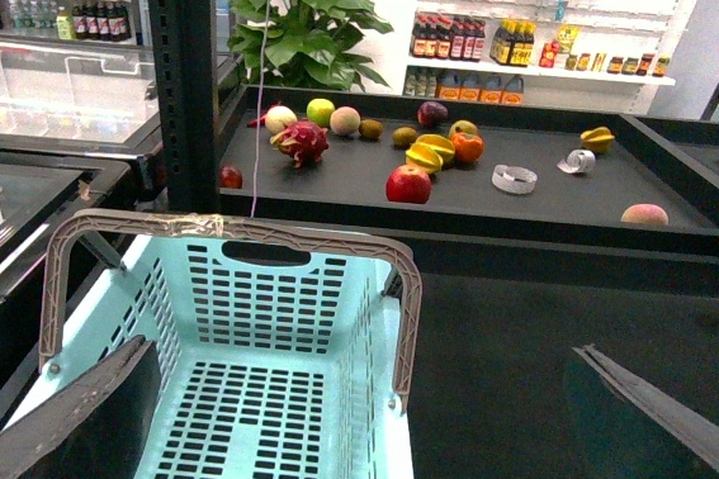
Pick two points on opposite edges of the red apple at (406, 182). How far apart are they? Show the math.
Actual size ≈ 9.4 cm
Opposite edges: (387, 181), (431, 185)
Apparent size = √((431 - 387)² + (185 - 181)²) = 44 px
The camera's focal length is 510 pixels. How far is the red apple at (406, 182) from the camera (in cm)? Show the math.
Distance = focal length · actual size / apparent size = 510 · 9.4 / 44 = 109.0 cm
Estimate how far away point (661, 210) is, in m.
1.04
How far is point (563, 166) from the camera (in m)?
1.35
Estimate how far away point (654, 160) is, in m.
1.38
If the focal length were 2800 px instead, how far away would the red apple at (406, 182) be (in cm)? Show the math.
Distance = focal length · actual size / apparent size = 2800 · 9.4 / 44 = 598.2 cm
